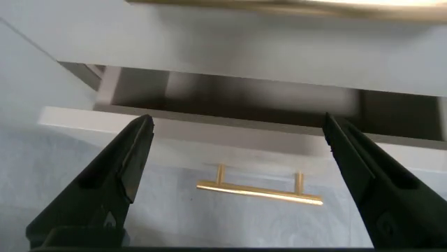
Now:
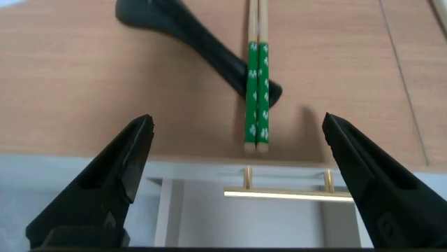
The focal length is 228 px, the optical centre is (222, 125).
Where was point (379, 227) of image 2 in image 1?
on the gripper
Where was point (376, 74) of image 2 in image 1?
out of view
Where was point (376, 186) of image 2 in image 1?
on the gripper
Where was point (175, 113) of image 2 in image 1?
out of view
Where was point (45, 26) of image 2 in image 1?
out of view
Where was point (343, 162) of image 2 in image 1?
on the gripper
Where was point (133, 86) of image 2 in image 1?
out of view
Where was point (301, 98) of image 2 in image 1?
out of view
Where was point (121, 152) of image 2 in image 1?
on the gripper
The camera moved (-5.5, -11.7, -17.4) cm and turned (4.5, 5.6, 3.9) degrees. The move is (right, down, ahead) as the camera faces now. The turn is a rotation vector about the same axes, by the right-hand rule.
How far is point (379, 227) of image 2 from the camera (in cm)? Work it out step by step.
In image 1: it moves with the camera, so can't triangulate
Depth by eye: about 8.1 cm
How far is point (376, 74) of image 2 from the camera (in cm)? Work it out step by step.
In image 1: out of view, so can't triangulate
Depth by eye: about 19.8 cm
